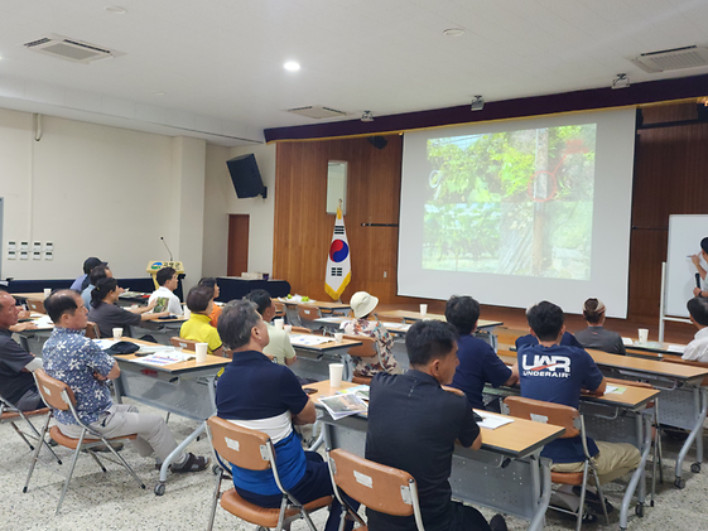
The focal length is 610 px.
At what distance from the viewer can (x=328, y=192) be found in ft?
37.2

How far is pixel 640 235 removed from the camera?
28.6 ft

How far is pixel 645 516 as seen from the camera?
3.50 meters

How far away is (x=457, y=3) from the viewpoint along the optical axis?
17.3 feet

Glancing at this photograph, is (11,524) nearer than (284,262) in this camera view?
Yes

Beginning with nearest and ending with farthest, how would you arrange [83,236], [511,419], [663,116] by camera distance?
[511,419]
[663,116]
[83,236]

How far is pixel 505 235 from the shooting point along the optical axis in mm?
8833

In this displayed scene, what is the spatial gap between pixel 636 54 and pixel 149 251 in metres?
8.80

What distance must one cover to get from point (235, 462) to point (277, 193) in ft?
30.3

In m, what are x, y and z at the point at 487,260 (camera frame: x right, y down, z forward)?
(1.97, -0.08, 9.06)

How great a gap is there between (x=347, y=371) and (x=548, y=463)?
2.18 metres

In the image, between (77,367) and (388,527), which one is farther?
(77,367)

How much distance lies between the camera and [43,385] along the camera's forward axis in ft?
11.0

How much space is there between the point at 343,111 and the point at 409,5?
4.53 metres

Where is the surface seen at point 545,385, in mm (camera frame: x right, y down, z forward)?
(977, 609, 3148)

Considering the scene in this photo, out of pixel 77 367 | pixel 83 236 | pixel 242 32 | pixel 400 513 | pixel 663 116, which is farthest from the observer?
pixel 83 236

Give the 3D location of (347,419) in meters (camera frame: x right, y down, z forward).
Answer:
(-0.03, 0.70, 2.83)

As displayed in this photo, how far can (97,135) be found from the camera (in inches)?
421

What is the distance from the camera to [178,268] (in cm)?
1105

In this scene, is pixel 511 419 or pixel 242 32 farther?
pixel 242 32

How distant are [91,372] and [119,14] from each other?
393 centimetres

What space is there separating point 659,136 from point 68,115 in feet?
29.6

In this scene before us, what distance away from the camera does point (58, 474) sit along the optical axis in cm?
383
